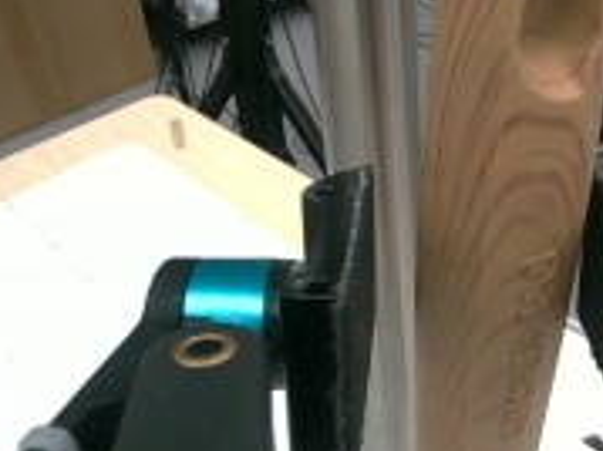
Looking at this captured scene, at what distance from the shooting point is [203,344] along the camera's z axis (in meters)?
0.074

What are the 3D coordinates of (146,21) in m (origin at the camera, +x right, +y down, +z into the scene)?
(-0.441, -0.594, 2.185)

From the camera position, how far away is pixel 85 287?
60.4cm

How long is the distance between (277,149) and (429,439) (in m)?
1.590

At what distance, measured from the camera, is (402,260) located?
0.149 m

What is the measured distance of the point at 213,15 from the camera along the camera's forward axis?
6.840 feet

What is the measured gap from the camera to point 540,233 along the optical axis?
88 millimetres

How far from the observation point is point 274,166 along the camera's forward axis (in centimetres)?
73.3

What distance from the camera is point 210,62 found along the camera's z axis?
2.156 m

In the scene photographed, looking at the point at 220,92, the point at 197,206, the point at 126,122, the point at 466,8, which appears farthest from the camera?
the point at 220,92

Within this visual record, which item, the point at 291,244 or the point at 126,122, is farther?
the point at 126,122

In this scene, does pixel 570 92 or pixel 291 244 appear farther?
pixel 291 244

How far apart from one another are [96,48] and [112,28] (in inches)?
2.84

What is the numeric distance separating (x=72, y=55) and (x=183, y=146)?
137.2cm

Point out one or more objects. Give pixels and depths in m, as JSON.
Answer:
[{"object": "wooden handle", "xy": [523, 166], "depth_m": 0.084}]

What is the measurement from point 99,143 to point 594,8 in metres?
0.758

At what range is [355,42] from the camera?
0.126 m

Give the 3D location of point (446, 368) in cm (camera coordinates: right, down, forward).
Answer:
(2.0, 2.0, 10.0)
